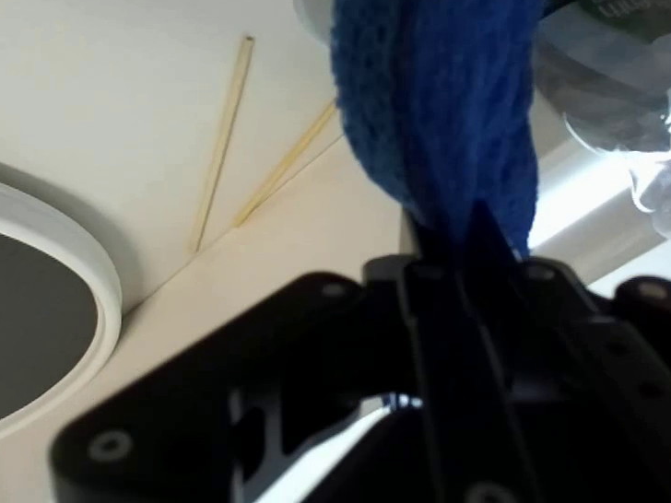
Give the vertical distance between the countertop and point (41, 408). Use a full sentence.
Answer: Point (41, 408) is 0.033 m above the countertop.
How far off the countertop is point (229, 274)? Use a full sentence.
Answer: Measured up from the countertop, point (229, 274) is at 0.031 m.
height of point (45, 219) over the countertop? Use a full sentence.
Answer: Point (45, 219) is 0.022 m above the countertop.
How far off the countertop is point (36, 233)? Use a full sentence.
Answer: Relative to the countertop, the height of point (36, 233) is 0.033 m.
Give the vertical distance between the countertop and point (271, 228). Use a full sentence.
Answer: Measured up from the countertop, point (271, 228) is at 0.023 m.
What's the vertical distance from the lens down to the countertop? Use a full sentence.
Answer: The lens's height over the countertop is 0.267 m.
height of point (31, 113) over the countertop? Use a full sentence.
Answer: Point (31, 113) is 0.000 m above the countertop.
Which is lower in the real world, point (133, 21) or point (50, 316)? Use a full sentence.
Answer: The one that's lower is point (133, 21).
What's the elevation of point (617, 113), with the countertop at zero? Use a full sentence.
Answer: Measured up from the countertop, point (617, 113) is at 0.137 m.
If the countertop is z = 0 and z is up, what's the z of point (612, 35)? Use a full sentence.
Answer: Measured up from the countertop, point (612, 35) is at 0.106 m.
